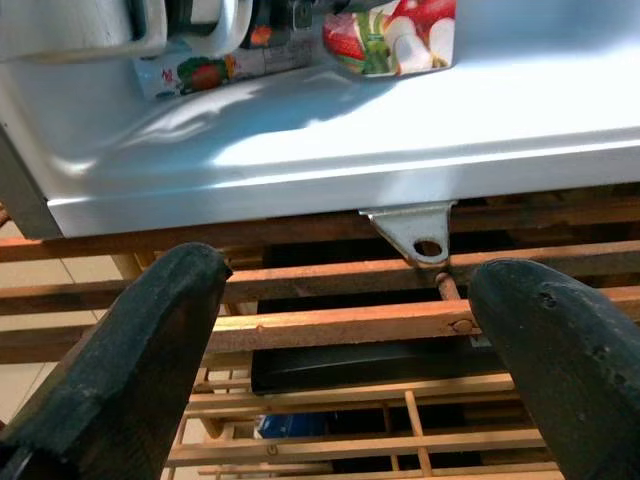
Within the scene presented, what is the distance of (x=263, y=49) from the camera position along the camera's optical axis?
30.4cm

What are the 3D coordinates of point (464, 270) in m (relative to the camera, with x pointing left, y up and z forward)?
(-0.066, -0.016, 0.186)

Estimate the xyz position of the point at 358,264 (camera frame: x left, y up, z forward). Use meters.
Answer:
(-0.018, -0.014, 0.191)

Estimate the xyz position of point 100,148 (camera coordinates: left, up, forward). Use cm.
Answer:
(12.2, 4.9, 22.4)

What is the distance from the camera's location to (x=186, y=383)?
0.080m

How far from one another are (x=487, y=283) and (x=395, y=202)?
0.120 m

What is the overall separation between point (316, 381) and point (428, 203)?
20.6cm

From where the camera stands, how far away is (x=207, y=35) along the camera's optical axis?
196 mm

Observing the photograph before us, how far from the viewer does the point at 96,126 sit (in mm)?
233

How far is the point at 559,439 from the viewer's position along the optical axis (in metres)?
0.073

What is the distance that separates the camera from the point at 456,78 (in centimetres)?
26.6

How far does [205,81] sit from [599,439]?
0.305 metres

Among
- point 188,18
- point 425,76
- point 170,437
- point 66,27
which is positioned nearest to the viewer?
point 170,437

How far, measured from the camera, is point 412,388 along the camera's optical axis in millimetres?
341

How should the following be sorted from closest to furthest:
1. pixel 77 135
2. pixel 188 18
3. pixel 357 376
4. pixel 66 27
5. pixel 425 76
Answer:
1. pixel 66 27
2. pixel 188 18
3. pixel 77 135
4. pixel 425 76
5. pixel 357 376

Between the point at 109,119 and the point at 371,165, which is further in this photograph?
the point at 109,119

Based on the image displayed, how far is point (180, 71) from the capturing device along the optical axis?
28.8 centimetres

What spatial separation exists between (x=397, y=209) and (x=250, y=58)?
0.584 ft

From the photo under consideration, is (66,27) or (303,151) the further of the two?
(303,151)

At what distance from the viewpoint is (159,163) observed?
0.679ft

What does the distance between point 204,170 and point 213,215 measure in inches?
0.95

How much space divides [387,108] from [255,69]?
0.413 ft
